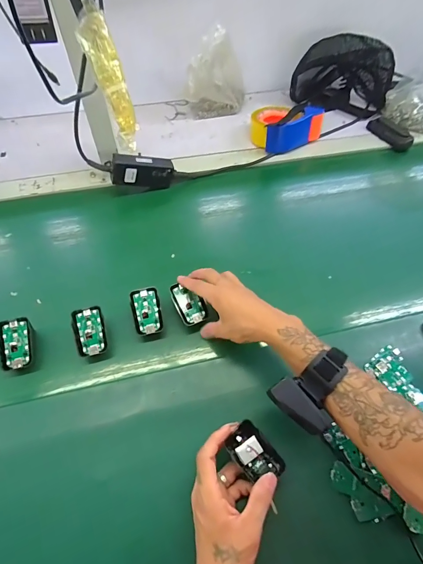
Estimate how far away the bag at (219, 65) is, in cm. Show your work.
Opposite edges: (216, 25), (230, 114)
True span: about 20.6 cm
Apparent span = sqrt((230 - 216)^2 + (114 - 25)^2) = 90 px
Focal length: about 330 px
Distance from the camera = focal length * true span / apparent span = 330 * 20.6 / 90 = 75.5 cm
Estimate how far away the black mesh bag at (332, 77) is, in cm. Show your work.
Opposite edges: (291, 77), (393, 77)
True span: about 24.5 cm
Apparent span = 393 - 291 = 102 px
Distance from the camera = focal length * true span / apparent span = 330 * 24.5 / 102 = 79.3 cm
